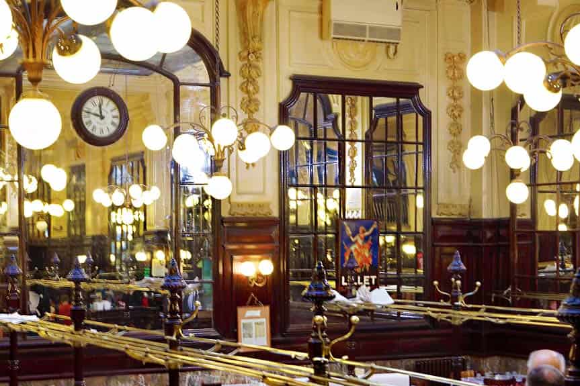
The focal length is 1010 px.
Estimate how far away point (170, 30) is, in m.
4.305
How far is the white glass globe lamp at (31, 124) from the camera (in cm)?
405.1
